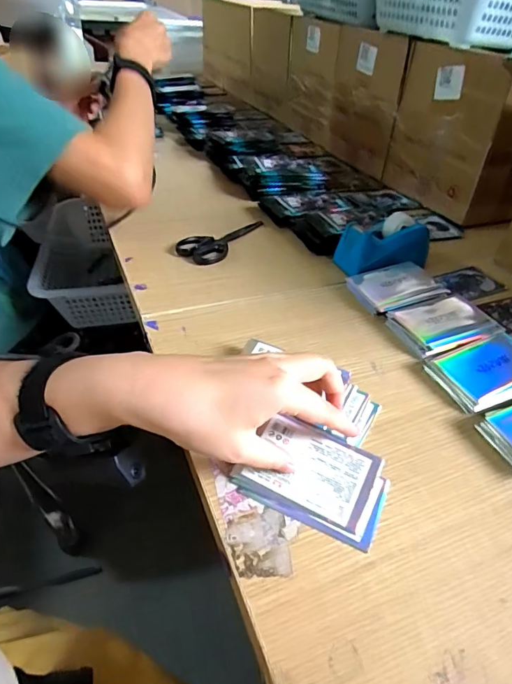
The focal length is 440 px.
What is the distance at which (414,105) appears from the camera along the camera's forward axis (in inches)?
28.58

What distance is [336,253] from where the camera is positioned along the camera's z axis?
0.553m

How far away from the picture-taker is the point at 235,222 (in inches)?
25.05

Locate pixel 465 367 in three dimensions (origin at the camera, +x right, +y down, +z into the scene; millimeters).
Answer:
(193, 24, 400)

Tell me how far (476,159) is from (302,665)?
65.2cm

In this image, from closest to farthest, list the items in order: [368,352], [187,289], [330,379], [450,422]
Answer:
[330,379], [450,422], [368,352], [187,289]

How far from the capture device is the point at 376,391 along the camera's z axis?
391 mm

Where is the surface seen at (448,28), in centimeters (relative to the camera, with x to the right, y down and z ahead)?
(27.0, -43.7, 63.0)

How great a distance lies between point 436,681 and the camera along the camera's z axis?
0.225 metres

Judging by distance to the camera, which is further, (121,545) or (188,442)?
(121,545)

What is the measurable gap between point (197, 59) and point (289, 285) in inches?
56.21

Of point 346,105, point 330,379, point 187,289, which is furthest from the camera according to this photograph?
point 346,105

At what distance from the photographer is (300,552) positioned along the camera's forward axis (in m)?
0.276

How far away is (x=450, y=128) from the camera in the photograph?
677mm

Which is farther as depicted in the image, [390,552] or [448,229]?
[448,229]

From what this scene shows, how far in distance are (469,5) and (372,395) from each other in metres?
0.558

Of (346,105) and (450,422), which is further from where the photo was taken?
(346,105)

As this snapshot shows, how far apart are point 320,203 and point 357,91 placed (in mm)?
319

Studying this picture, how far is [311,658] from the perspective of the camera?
23.1 centimetres

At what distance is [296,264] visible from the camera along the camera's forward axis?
22.04 inches

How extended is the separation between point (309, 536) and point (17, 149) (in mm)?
501

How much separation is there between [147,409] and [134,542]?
87.8cm

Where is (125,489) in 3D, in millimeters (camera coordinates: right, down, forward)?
(-308, 350, 1040)
